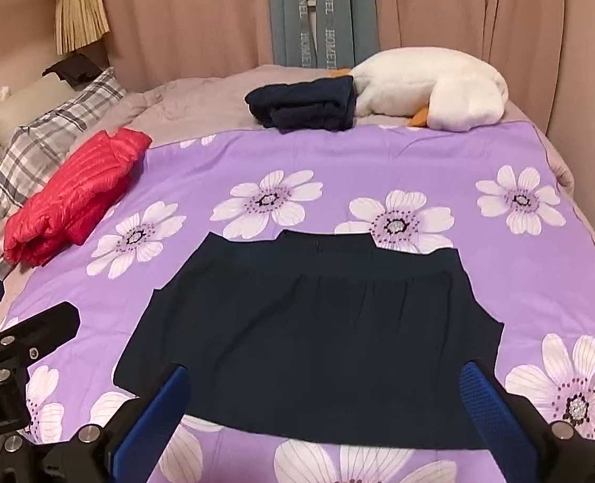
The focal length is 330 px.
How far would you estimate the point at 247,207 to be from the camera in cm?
73.8

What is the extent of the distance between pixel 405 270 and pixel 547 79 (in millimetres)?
1428

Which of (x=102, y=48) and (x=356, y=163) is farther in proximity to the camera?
(x=102, y=48)

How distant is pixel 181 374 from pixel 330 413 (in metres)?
0.30

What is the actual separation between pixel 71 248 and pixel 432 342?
2.921 feet

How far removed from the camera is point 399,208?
659 mm

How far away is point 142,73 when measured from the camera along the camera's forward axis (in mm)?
1501

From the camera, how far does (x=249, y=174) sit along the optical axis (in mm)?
849

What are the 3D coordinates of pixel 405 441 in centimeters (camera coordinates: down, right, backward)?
(22.9, 12.2, -30.9)

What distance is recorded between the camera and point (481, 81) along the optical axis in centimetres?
72.6

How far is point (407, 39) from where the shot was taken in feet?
3.92

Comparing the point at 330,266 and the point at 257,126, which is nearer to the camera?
the point at 330,266

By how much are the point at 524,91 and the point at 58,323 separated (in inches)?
69.16

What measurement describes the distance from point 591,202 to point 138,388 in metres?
1.59

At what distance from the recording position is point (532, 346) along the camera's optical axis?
1.209 feet

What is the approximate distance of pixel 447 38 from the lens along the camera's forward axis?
113.4 cm

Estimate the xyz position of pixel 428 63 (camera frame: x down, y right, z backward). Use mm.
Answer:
(-515, 355, -769)

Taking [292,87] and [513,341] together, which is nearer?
[513,341]

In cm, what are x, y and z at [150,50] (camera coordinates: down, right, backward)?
(-103.8, -80.7, -140.4)

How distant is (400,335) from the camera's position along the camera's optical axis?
1.370ft

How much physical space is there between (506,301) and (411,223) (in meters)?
0.25

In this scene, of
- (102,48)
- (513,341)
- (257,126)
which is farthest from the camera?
(102,48)

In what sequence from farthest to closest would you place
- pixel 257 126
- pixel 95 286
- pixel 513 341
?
pixel 257 126 > pixel 95 286 > pixel 513 341
